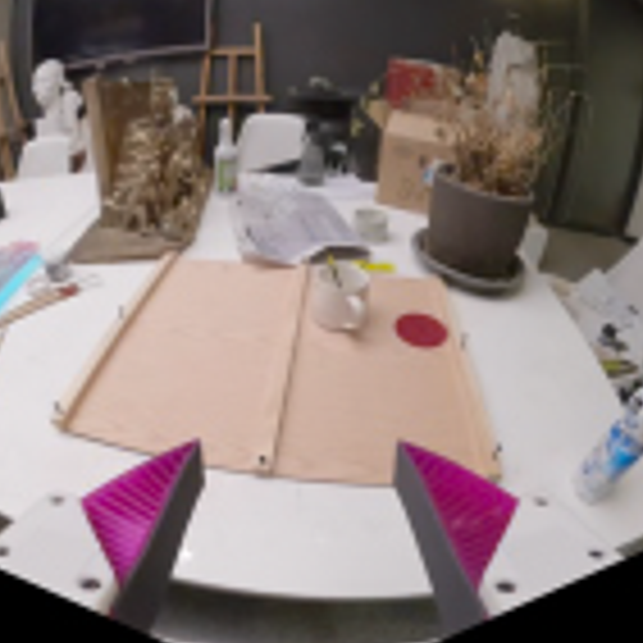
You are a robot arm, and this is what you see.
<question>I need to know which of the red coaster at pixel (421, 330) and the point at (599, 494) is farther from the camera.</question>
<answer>The red coaster at pixel (421, 330).</answer>
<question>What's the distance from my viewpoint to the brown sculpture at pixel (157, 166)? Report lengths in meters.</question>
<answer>Approx. 0.752 m.</answer>
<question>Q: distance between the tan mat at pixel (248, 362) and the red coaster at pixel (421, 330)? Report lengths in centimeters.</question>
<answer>Approx. 29.4 cm.</answer>
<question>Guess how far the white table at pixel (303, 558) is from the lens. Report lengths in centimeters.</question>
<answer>Approx. 35.3 cm.</answer>
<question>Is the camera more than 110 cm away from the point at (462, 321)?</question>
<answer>No.</answer>
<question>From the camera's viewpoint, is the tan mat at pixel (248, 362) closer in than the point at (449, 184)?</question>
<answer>Yes.</answer>
